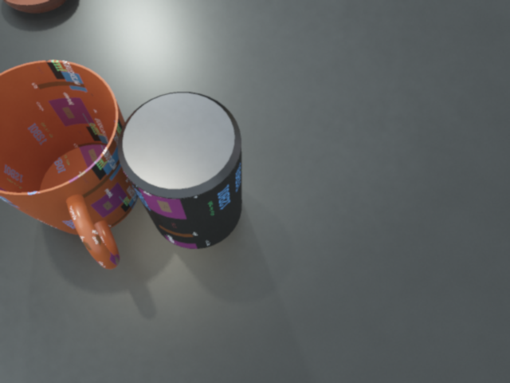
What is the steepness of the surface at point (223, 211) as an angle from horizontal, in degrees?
90

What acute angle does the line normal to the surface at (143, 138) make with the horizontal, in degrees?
90

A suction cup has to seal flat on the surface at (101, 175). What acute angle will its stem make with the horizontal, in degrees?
2

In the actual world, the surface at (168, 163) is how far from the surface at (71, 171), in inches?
6

